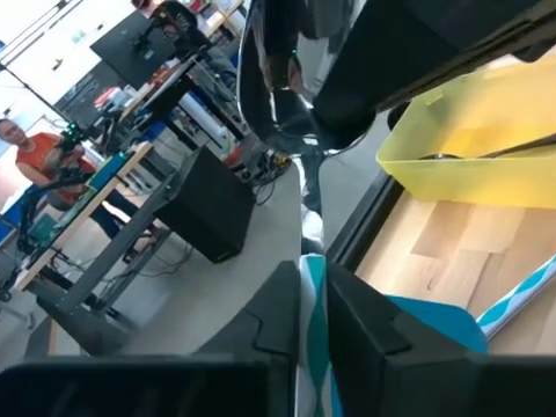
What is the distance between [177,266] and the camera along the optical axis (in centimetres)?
291.7

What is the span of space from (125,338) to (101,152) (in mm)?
1387

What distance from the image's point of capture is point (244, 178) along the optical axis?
3.124m

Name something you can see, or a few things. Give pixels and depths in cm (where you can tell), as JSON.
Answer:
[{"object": "blue-handled spoon", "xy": [311, 250], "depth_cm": 10.1}, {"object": "yellow bin", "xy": [505, 151]}]

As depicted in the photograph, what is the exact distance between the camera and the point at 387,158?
39.8 centimetres

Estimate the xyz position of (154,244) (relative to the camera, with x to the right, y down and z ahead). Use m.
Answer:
(-0.942, 0.279, 2.857)

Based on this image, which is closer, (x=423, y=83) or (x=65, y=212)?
(x=423, y=83)

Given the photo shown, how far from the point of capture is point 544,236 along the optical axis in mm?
291

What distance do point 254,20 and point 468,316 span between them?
0.670 feet

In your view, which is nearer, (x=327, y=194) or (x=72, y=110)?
(x=327, y=194)

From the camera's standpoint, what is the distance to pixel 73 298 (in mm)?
2578

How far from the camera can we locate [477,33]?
0.286ft

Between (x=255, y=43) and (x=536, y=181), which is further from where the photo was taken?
(x=536, y=181)

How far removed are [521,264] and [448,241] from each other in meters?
0.068

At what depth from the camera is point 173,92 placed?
3.093m

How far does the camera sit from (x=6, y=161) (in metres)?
3.708

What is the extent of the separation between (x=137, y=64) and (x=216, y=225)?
4.704 feet

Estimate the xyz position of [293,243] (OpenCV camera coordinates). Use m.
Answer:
(0.087, 0.198, 2.103)
